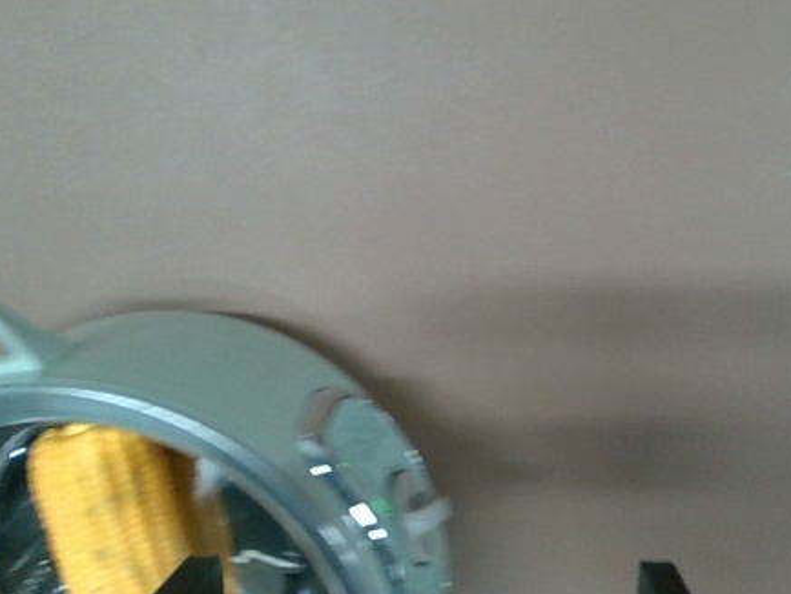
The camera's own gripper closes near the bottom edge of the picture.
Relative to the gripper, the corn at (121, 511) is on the left.
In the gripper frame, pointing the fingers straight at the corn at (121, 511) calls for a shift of 14 centimeters left and 4 centimeters down.
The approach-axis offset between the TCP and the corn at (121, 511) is 13 centimeters.
